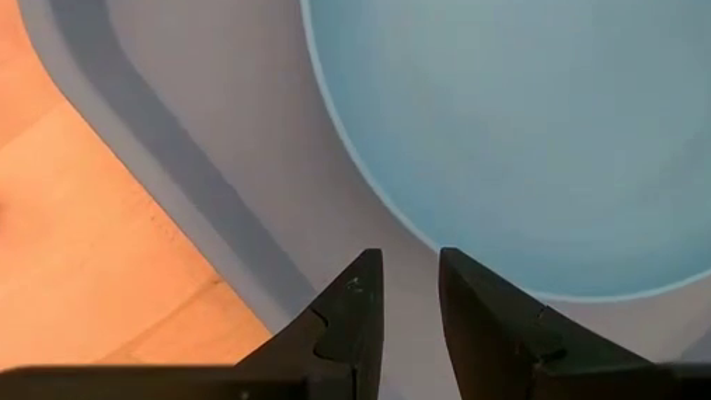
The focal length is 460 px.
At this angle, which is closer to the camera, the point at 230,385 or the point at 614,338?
the point at 230,385

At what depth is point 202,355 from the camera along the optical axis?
7.90 inches

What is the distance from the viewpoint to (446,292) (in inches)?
3.71

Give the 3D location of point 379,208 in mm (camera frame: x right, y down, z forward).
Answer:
(11, 4, 199)

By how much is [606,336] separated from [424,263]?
0.106m

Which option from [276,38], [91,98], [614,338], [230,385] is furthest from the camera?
[614,338]

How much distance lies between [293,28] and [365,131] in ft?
0.164

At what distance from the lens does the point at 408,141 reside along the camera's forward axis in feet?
0.641

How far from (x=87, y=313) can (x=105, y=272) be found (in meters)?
0.019

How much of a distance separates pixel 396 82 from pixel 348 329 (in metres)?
0.143

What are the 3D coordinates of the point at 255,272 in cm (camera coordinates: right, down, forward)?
(-3.9, 2.9, 18.2)

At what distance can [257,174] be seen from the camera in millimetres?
190

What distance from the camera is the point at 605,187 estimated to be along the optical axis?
0.206 metres

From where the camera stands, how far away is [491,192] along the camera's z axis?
0.203 m

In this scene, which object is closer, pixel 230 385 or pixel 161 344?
pixel 230 385

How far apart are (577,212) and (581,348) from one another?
161 millimetres

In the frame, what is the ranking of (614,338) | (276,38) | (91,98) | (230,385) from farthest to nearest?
(614,338) > (276,38) > (91,98) > (230,385)

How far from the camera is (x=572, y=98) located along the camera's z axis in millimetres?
198

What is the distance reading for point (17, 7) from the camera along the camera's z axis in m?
0.169

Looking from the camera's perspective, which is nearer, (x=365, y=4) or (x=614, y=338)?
(x=365, y=4)

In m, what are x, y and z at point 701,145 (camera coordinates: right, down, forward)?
(0.168, -0.026, 0.212)

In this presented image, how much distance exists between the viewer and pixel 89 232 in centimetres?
18.5
